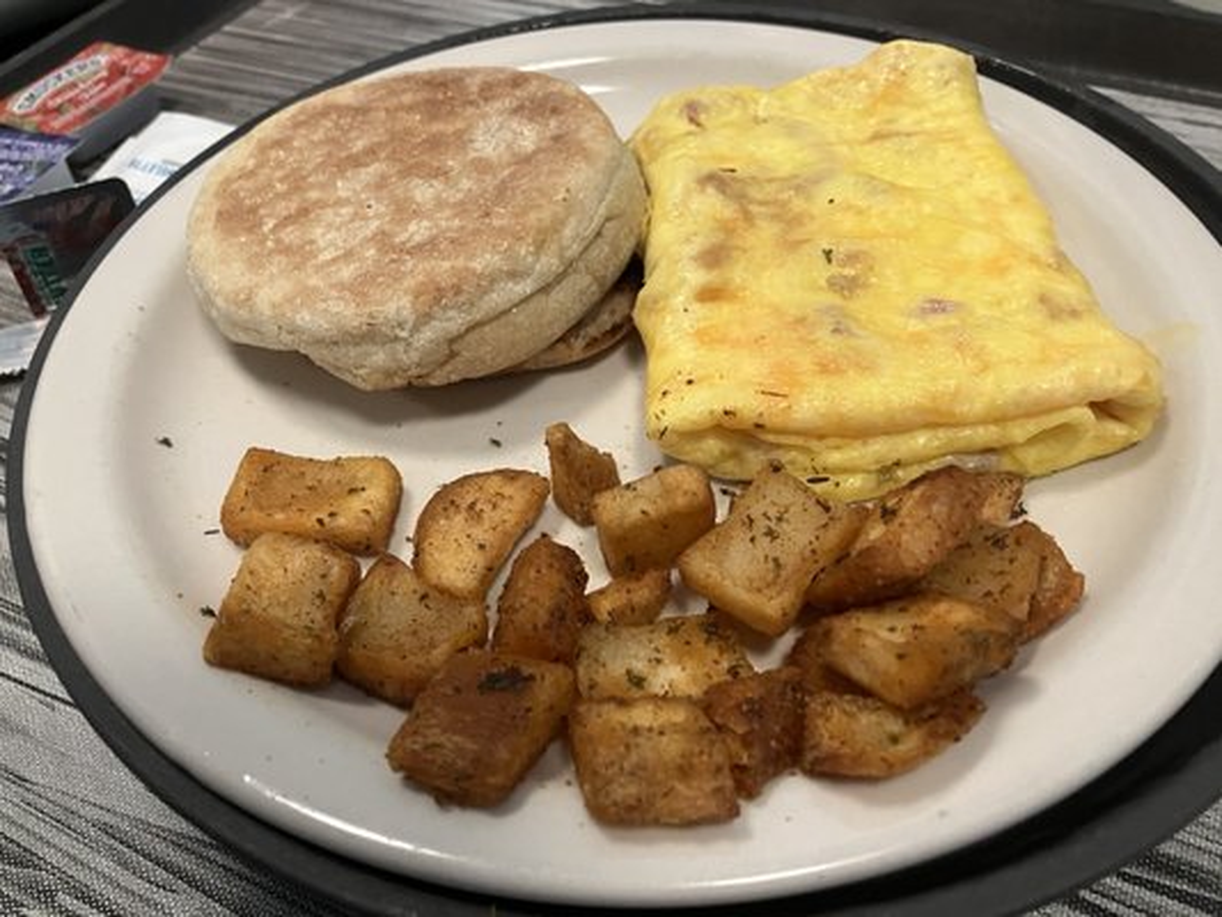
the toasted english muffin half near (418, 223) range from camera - 35 cm
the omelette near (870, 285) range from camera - 34 cm
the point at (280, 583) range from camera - 31 cm
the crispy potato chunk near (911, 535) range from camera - 29 cm
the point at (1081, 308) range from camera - 34 cm
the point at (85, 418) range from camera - 35 cm
